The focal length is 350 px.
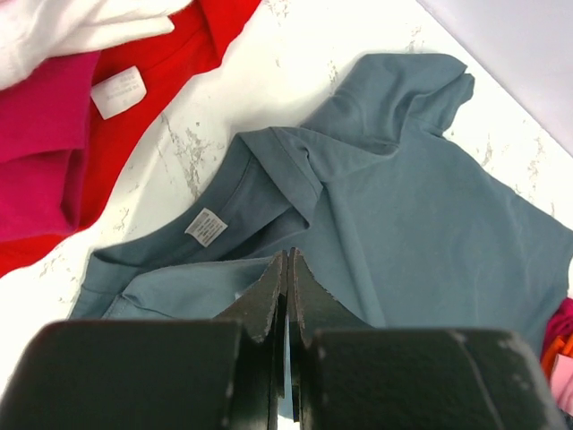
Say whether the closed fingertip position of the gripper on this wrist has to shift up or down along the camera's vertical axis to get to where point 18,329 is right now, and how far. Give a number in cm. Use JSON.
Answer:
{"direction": "down", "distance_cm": 6.3}

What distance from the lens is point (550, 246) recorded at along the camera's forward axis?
1.726 feet

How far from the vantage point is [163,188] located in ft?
0.923

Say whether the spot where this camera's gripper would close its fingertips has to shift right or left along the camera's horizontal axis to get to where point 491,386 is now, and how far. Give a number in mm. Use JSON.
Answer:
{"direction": "right", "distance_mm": 19}

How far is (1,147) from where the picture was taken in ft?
0.419

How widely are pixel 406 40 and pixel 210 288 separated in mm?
317

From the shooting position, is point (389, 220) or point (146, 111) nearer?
point (146, 111)

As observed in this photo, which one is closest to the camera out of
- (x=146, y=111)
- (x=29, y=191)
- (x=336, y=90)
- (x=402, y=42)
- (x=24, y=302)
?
(x=29, y=191)

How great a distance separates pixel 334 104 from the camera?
0.314 m

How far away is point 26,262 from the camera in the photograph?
6.57 inches

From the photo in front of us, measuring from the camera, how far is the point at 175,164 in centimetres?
28.3

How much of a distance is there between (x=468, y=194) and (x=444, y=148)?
8.0 centimetres

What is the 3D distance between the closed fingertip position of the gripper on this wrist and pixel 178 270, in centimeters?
15.0

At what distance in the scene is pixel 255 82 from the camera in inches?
11.91

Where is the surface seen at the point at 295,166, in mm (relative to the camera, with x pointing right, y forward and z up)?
(4, 293, 42)

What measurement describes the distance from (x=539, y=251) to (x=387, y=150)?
354mm

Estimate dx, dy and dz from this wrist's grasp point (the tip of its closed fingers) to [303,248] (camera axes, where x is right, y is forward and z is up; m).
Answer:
(0.013, 0.192, -0.013)

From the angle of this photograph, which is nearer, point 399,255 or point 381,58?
point 381,58

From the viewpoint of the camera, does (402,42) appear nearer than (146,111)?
No

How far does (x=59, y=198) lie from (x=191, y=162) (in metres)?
0.152

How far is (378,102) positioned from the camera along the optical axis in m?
0.333

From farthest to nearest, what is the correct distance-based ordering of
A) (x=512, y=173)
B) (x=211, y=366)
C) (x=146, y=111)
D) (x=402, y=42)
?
(x=512, y=173) > (x=402, y=42) > (x=146, y=111) > (x=211, y=366)

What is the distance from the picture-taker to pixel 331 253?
356mm

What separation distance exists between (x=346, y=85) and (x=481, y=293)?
0.336m

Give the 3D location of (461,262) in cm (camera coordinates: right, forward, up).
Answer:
(21.5, 44.2, -5.8)

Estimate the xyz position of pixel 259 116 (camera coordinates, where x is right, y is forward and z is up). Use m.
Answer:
(-0.028, 0.308, 0.088)

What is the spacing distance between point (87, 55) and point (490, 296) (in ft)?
1.700
